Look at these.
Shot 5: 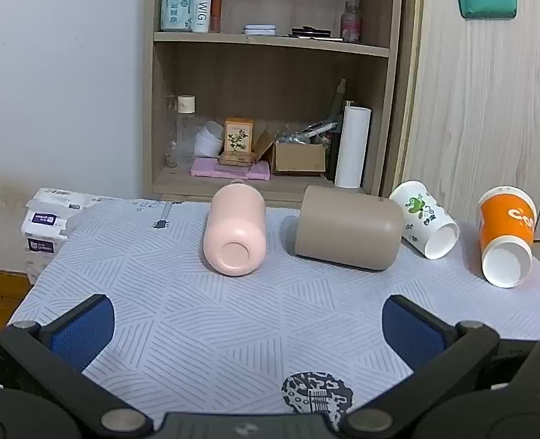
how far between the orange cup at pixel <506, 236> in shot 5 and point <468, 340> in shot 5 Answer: approx. 38.8 cm
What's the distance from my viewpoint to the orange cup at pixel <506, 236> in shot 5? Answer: approx. 41.1 cm
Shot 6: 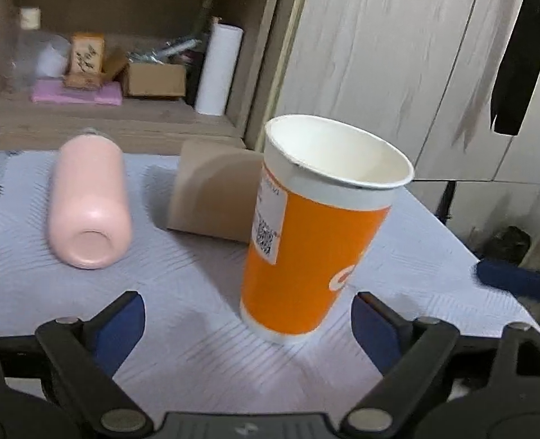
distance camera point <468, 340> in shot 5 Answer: approx. 8.7 cm
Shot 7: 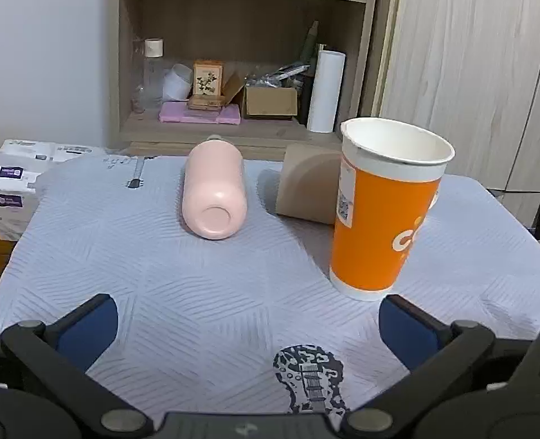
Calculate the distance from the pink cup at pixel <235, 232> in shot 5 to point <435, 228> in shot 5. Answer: approx. 22.6 cm
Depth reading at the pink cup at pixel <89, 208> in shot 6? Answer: approx. 25.5 cm
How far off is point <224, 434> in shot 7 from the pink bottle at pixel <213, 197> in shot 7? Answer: approx. 31.2 cm
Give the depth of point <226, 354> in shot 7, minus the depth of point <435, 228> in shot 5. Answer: -16.9 cm
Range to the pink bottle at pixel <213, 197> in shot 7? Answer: approx. 36.2 cm
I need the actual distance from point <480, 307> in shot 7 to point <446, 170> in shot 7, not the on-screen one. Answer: approx. 56.1 cm
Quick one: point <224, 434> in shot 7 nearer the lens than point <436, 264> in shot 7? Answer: yep
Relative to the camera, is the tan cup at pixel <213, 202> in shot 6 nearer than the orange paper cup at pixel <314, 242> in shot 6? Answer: nope
